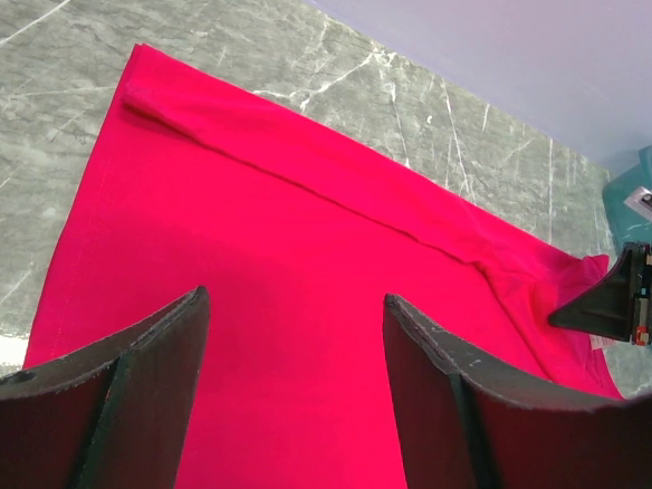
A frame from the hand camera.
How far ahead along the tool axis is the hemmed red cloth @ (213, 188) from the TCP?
196 millimeters
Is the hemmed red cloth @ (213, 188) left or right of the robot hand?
left
